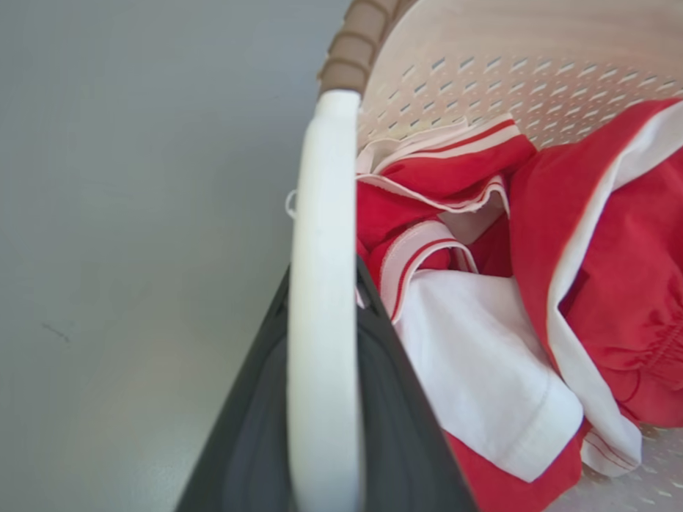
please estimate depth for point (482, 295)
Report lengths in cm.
Roughly 17.6 centimetres.

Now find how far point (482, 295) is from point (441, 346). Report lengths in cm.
Roughly 3.1 centimetres.

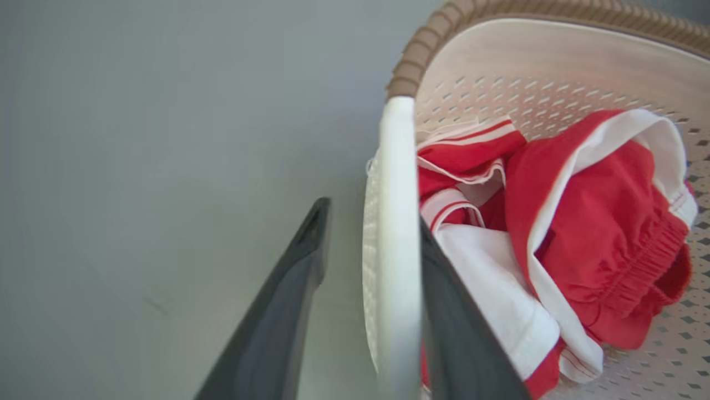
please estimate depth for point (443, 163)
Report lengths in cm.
Roughly 17.9 centimetres.

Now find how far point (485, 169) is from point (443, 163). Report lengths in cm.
Roughly 3.3 centimetres.

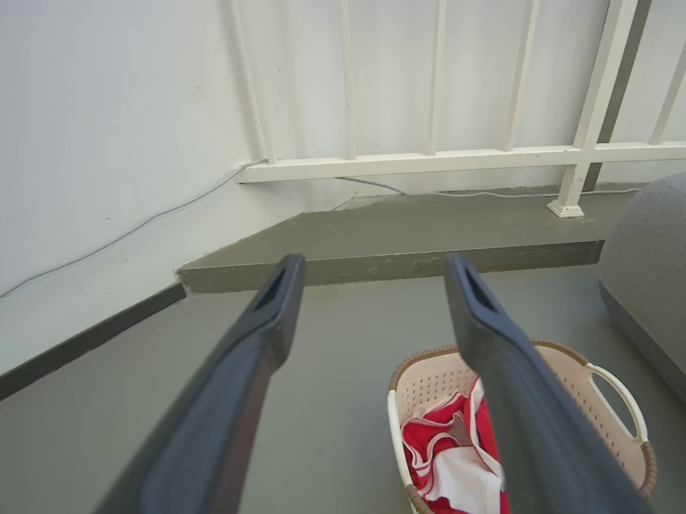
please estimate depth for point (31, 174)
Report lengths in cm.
Roughly 56.2 centimetres.

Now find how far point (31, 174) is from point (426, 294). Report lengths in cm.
Roughly 76.7 centimetres.

